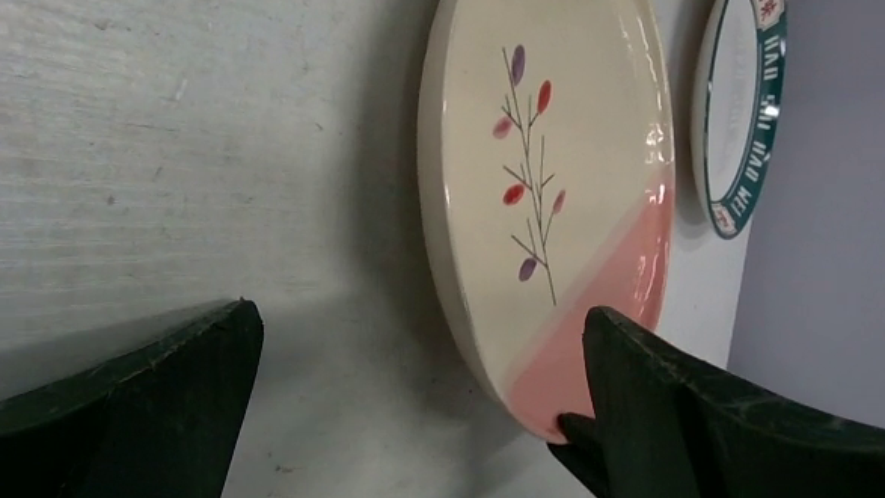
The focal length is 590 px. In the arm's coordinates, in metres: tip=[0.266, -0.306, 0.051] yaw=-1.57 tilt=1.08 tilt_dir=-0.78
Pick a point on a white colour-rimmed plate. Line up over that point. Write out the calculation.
White colour-rimmed plate: pixel (546, 175)
Going straight down, the gripper lands at: (322, 292)
Error right in the picture: about 0.110 m
Error up in the picture: about 0.027 m
Picture right, in the arm's axes = (cos(yaw), sin(yaw)) = (cos(-1.57), sin(-1.57)) = (0.001, -1.000)
Picture up, in the arm's axes = (-sin(yaw), cos(yaw)) = (1.000, 0.001)
Move = error right * picture right + error up * picture up = 0.110 * (0.001, -1.000) + 0.027 * (1.000, 0.001) = (0.027, -0.110) m
Goal = tip + move = (0.266, -0.306) + (0.027, -0.110) = (0.293, -0.416) m
Distance to move = sqrt(0.027^2 + (-0.110)^2) = 0.113 m
Lined up to begin with (within 0.02 m)? 0.113 >= 0.02, so no
